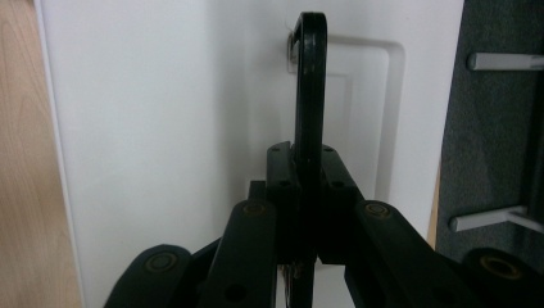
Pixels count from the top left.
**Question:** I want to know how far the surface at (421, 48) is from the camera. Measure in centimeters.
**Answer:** 19.4 centimeters

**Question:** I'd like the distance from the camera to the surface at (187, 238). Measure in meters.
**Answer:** 0.189 meters

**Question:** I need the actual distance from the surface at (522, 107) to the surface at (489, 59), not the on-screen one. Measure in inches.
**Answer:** 14.1 inches

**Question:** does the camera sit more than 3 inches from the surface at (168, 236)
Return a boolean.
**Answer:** true

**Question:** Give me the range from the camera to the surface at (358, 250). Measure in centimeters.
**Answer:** 7.2 centimeters

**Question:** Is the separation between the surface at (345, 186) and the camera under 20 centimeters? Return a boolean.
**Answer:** true

